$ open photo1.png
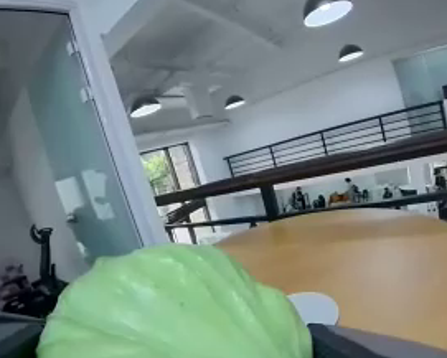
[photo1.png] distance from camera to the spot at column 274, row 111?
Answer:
7.34 meters
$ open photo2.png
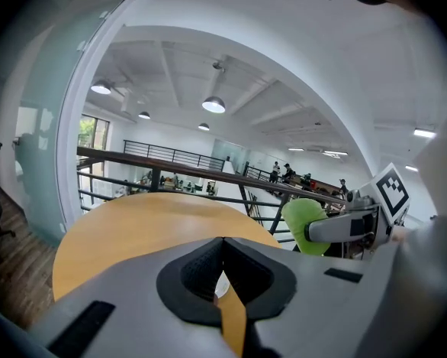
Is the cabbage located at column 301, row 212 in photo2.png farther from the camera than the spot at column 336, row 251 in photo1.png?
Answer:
No
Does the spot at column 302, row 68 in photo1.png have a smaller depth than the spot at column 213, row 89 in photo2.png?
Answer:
No
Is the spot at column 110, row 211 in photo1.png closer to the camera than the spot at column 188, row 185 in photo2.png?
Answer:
Yes
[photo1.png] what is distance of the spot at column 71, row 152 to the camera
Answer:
1.67 meters
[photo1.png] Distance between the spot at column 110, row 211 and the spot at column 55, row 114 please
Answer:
0.94 meters
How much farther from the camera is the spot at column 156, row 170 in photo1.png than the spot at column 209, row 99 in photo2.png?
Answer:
4.26 meters
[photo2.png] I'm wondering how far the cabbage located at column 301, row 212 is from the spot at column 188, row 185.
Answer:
6.06 meters
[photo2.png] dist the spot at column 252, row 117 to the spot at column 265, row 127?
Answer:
1.09 meters
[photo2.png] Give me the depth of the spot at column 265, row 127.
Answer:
6.53 meters
